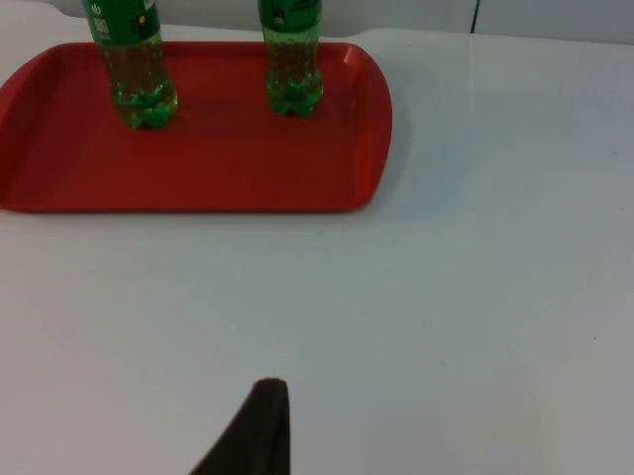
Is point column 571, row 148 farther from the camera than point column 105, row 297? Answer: yes
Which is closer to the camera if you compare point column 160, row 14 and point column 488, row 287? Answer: point column 488, row 287
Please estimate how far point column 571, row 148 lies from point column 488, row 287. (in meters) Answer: 0.201
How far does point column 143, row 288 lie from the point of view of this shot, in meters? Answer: 0.482
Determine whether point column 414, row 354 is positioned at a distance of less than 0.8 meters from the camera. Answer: yes
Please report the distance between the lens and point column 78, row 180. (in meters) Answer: 0.559
